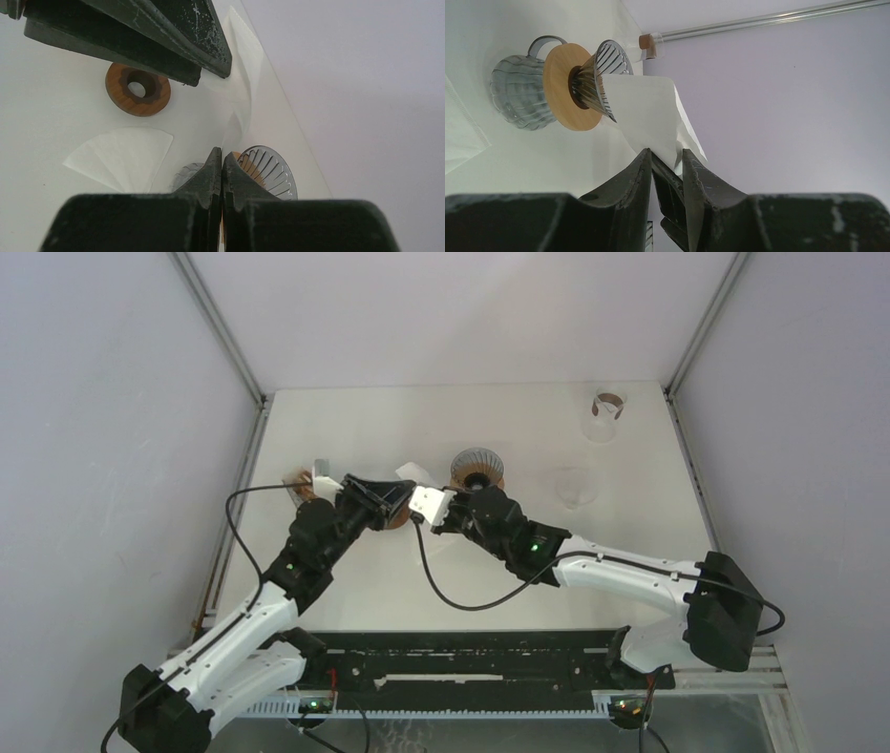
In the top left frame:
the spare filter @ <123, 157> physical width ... 104 millimeters
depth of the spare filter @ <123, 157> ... 328 millimeters
